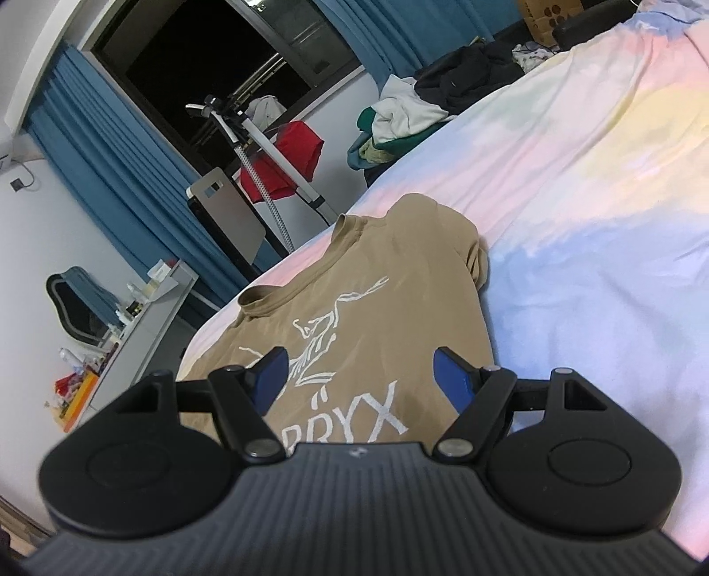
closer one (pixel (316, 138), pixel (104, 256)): pixel (316, 138)
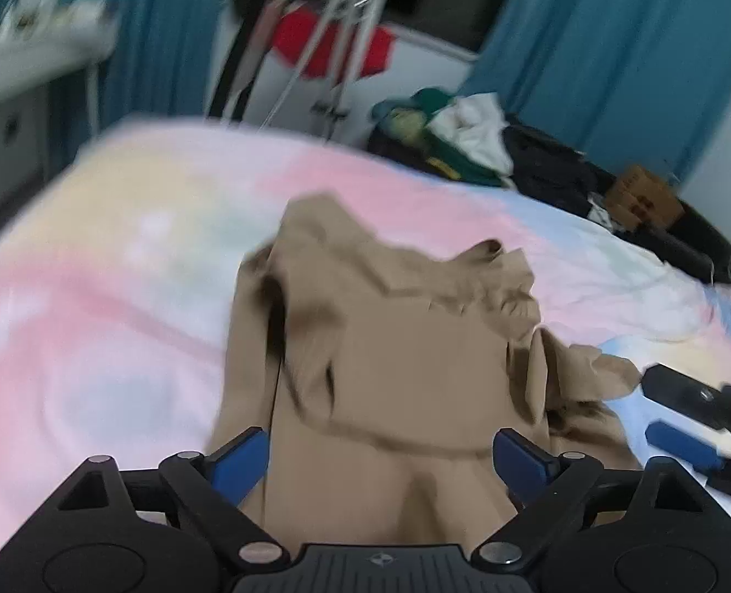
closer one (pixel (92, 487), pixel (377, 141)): pixel (92, 487)
